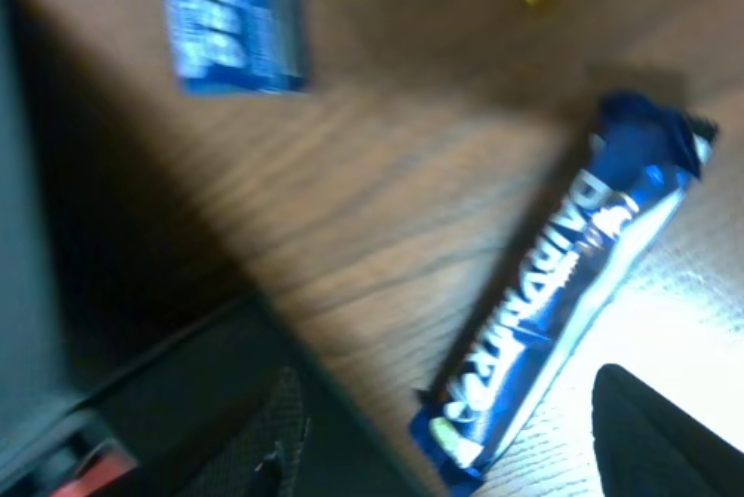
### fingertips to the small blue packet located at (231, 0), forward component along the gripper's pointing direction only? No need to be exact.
9 centimeters

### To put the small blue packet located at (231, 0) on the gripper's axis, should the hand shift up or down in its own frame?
Up

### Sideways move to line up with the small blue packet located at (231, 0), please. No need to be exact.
Left: 6 centimeters

